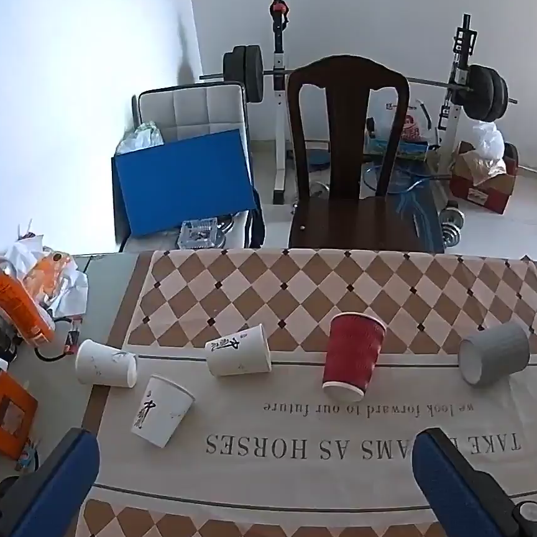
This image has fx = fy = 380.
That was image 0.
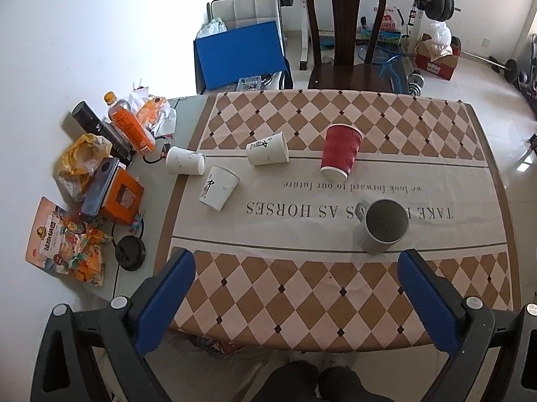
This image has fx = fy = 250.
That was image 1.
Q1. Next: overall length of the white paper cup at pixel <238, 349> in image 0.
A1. 9.2 centimetres

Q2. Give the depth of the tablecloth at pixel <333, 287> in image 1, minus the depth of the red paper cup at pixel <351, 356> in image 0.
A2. -7.1 centimetres

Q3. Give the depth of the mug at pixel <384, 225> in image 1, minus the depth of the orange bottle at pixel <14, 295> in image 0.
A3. -8.3 centimetres

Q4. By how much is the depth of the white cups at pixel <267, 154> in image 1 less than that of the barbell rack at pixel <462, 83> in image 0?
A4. 99.0 centimetres

